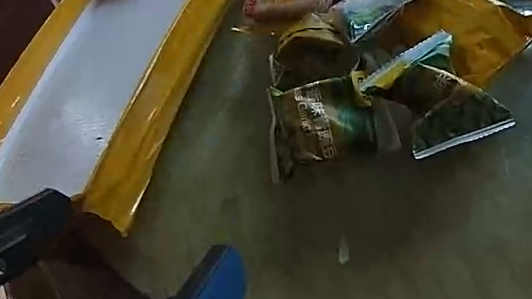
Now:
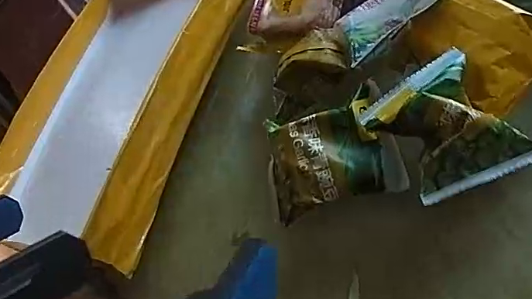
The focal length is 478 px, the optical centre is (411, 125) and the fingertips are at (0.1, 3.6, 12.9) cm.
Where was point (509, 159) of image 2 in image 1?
[489, 125]
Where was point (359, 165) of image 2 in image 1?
[356, 127]
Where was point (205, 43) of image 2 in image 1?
[202, 24]
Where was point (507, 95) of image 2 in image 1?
[486, 72]
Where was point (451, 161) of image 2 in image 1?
[438, 123]
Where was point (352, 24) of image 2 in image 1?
[348, 9]
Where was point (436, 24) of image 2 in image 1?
[424, 11]
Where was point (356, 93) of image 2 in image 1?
[355, 65]
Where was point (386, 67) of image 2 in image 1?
[377, 46]
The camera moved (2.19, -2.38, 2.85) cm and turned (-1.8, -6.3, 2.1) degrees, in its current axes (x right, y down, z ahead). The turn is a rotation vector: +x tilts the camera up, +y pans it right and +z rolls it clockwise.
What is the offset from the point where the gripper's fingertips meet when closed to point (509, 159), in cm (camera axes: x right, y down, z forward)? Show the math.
In image 1: (489, 125)
Lens distortion: small
Without the rotation = (489, 125) rotated by (1.8, 6.3, -2.1) degrees = (544, 106)
Parallax in y = 106 - 159 = -53 px
Pixels from centre = 106 - 125 = -19 px
Depth = (focal length × move down - pixels from centre × move ahead) / parallax = (478 × (-2.38) - (-19) × 2.85) / (-53) = (-1137.64 - (-54.15)) / (-53) = -1083.49 / (-53) = 20.4 cm
Right of the camera = (x - centre x) × depth / focal length = (509 - 411) × 20.4 / 478 = 4.2 cm
Down from the camera = (y - centre y) × depth / focal length = (159 - 125) × 20.4 / 478 = 1.5 cm
Offset = (right, down, depth) - fingertips = (4.2, 1.5, 20.4) - (0.1, 3.6, 12.9) = (4.1, -2.1, 7.5) cm
Is that point where the fingertips would close? no
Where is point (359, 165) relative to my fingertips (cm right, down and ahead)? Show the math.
In image 1: (356, 127)
Lens distortion: small
Without the rotation = (356, 127) rotated by (1.8, 6.3, -2.1) degrees = (409, 113)
Parallax in y = 113 - 165 = -52 px
Pixels from centre = 113 - 125 = -12 px
Depth = (focal length × move down - pixels from centre × move ahead) / parallax = (478 × (-2.38) - (-12) × 2.85) / (-52) = (-1137.64 - (-34.2)) / (-52) = -1103.44 / (-52) = 21.2 cm
Right of the camera = (x - centre x) × depth / focal length = (359 - 411) × 21.2 / 478 = -2.3 cm
Down from the camera = (y - centre y) × depth / focal length = (165 - 125) × 21.2 / 478 = 1.8 cm
Offset = (right, down, depth) - fingertips = (-2.3, 1.8, 21.2) - (0.1, 3.6, 12.9) = (-2.4, -1.8, 8.3) cm
Is that point where the fingertips would close? no
